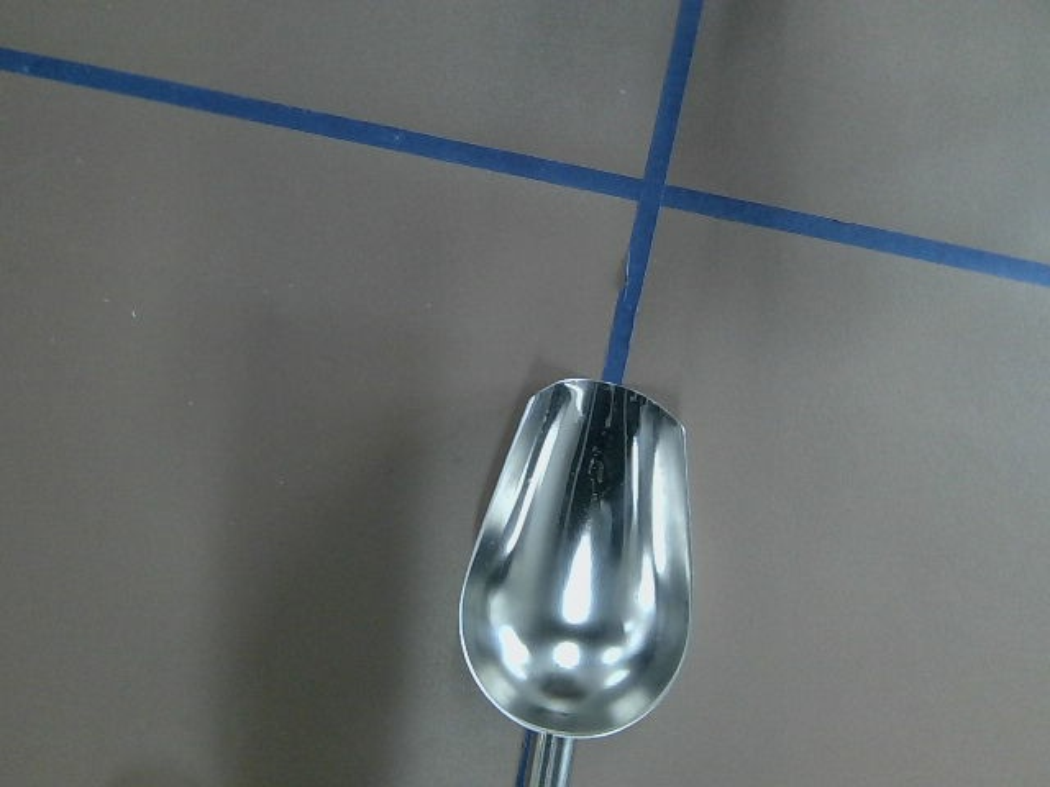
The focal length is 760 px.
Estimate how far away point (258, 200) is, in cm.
34.4
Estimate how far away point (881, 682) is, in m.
0.360
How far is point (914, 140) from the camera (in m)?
0.350
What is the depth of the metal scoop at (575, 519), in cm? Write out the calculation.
True size ≈ 15.2 cm
Opposite edges: (575, 379), (575, 738)
Size in the image = 738 - 379 = 359 px
Depth = focal length · true size / size in the image = 760 · 15.2 / 359 = 32.2 cm
